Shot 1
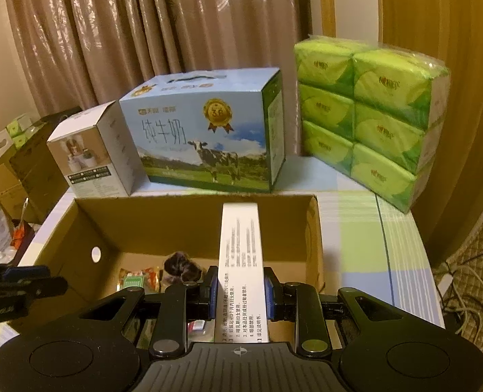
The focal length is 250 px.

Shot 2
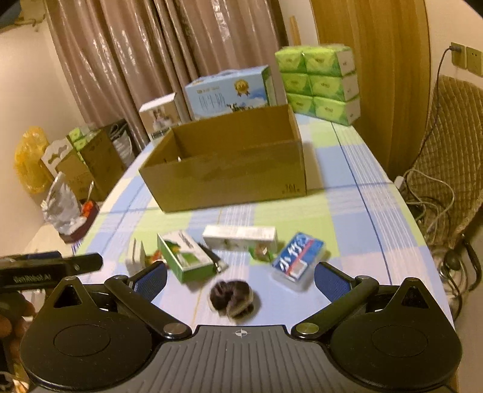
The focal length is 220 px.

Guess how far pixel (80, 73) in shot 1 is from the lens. 1125 millimetres from the camera.
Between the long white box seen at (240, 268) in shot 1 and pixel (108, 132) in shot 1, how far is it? Looks like 431 millimetres.
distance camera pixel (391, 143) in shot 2 Roughly 796 millimetres.
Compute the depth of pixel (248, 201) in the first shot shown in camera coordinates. Pixel (248, 201) in the first shot shown sits about 274 millimetres away.
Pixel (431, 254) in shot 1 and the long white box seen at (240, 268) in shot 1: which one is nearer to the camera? The long white box seen at (240, 268) in shot 1, it seems.
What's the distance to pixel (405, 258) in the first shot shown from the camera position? It's about 316 millimetres away.
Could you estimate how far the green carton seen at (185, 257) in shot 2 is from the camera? Somewhere near 348 millimetres.
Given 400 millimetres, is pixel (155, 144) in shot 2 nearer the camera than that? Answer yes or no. no
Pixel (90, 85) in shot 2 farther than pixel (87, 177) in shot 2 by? Pixel (90, 85) in shot 2 is farther by 296 millimetres.
